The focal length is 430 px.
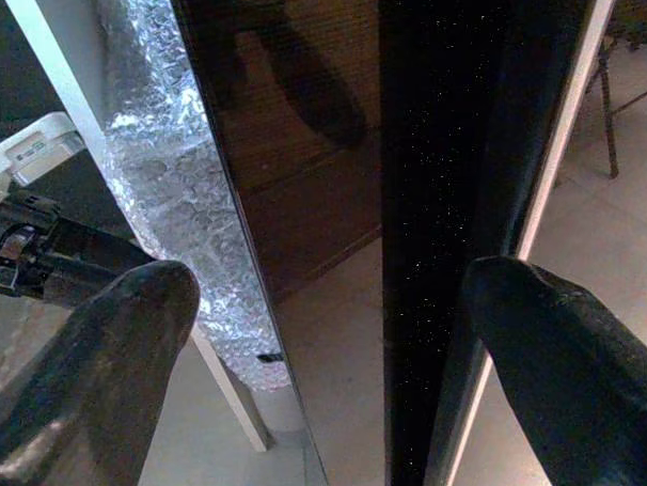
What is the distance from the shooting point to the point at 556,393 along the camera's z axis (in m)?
0.070

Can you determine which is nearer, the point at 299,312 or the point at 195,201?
the point at 299,312

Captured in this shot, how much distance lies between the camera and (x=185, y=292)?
94 millimetres

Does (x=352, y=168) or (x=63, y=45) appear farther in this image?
(x=63, y=45)

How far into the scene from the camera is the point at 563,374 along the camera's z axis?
0.069m

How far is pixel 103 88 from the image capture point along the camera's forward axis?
30.9cm

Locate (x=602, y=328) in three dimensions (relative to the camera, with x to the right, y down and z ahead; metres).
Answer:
(0.043, 0.013, 0.067)

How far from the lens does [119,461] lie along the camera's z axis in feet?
0.215

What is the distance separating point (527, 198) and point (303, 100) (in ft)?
0.180

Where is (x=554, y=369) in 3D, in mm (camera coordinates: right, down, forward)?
(37, 20, 70)

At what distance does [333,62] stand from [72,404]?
73 mm

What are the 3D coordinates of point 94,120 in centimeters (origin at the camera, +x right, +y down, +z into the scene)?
(-16.1, -8.6, 30.0)

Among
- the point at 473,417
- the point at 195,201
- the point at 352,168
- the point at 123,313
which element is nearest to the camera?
the point at 123,313

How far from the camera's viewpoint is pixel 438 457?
0.199m

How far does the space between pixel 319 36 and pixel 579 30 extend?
0.153ft

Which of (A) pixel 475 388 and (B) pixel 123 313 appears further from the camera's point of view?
(A) pixel 475 388

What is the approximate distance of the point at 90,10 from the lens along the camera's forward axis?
31.3cm

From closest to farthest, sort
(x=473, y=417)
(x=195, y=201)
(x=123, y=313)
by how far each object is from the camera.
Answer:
1. (x=123, y=313)
2. (x=473, y=417)
3. (x=195, y=201)

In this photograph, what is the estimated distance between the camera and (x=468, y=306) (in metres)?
0.098

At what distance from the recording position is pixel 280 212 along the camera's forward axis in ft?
0.355

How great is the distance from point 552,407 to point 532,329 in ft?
0.042

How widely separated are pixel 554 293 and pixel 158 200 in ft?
0.796
